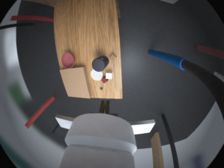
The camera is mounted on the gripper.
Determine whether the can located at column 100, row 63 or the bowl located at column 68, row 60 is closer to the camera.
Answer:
the can
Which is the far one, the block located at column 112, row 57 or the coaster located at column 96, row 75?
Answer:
the coaster
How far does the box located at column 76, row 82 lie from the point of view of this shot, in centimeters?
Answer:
about 53.5 centimeters
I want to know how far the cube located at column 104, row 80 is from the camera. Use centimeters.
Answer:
about 50.7 centimeters
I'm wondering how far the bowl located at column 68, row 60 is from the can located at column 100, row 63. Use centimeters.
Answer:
about 30.8 centimeters
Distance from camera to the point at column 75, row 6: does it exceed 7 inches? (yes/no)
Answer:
yes
